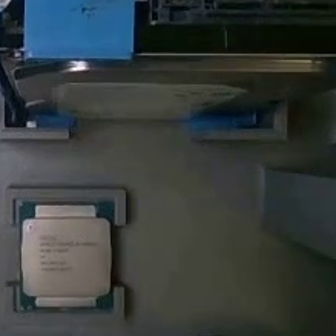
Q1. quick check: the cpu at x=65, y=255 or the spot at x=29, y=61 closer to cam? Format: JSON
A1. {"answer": "spot at x=29, y=61"}

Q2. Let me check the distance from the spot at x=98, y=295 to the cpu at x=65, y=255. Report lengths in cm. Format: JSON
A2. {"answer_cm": 2.5}

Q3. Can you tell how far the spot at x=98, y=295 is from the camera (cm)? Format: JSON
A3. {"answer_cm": 28.5}

